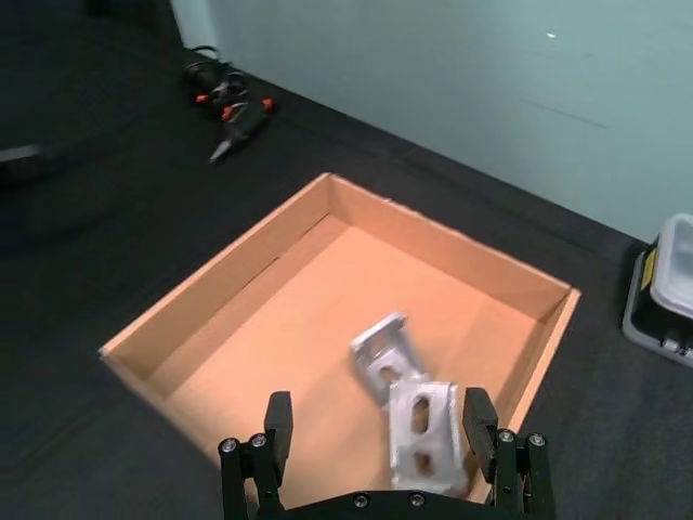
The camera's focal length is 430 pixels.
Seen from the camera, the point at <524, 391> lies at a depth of 8.6 in.
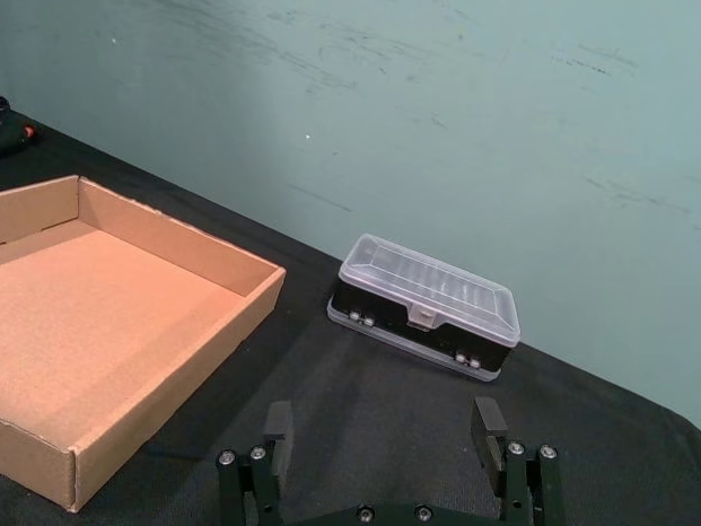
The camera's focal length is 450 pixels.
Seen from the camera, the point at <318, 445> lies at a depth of 10.5 in.
